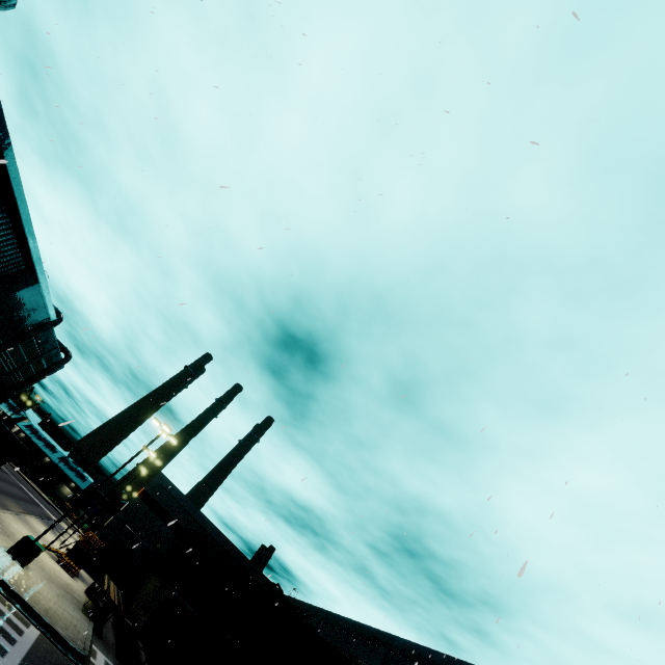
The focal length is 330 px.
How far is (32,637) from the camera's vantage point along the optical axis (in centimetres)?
1348

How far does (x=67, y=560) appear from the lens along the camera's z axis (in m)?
27.2

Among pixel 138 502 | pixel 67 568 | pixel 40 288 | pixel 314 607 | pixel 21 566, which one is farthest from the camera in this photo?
pixel 138 502

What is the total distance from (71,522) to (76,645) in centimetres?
7976

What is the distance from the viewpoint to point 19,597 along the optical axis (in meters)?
14.8

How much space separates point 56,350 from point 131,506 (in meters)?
31.1

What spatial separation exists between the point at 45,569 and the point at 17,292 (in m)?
28.9

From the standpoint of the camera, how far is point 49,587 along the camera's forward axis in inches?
776

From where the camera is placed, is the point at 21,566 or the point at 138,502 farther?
the point at 138,502

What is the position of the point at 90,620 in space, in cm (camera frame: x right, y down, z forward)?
(-1524, 1818, 2097)

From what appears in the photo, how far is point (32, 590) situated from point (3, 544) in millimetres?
4571

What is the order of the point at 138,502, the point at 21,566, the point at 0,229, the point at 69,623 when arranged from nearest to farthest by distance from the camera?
the point at 0,229
the point at 69,623
the point at 21,566
the point at 138,502

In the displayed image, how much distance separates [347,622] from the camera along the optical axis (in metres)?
30.4

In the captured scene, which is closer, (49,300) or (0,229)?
(0,229)

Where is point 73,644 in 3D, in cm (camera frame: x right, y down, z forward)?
(-1184, 1426, 1519)

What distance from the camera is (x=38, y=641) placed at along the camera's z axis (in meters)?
13.6

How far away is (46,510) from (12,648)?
6087cm

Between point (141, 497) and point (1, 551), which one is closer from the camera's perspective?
point (1, 551)

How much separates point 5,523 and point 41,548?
8.17 m

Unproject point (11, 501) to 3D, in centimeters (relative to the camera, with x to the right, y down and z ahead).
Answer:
(-3477, 1831, 3606)

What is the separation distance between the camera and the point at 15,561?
60.4ft

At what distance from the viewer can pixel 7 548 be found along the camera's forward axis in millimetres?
19375

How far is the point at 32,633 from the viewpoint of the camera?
13789mm
